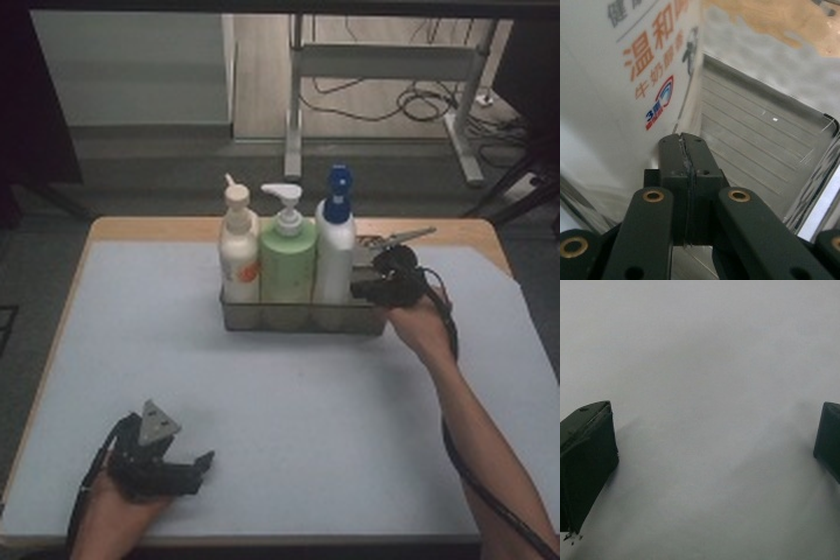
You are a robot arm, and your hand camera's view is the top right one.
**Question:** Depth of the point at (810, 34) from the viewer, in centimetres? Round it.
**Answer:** The camera is separated from the point at (810, 34) by 16 centimetres.

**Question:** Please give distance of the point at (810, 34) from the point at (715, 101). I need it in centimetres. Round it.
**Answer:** Between the point at (810, 34) and the point at (715, 101), the distance is 7 centimetres.

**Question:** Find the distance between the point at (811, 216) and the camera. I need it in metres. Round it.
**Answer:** From the lens, the point at (811, 216) is about 0.16 metres away.

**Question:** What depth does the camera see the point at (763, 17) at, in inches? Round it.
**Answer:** Looking through the camera, the point at (763, 17) is about 6 inches away.

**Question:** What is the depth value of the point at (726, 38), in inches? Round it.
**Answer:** The range from the camera to the point at (726, 38) is 8 inches.

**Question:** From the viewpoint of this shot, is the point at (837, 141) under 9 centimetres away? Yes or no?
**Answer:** no

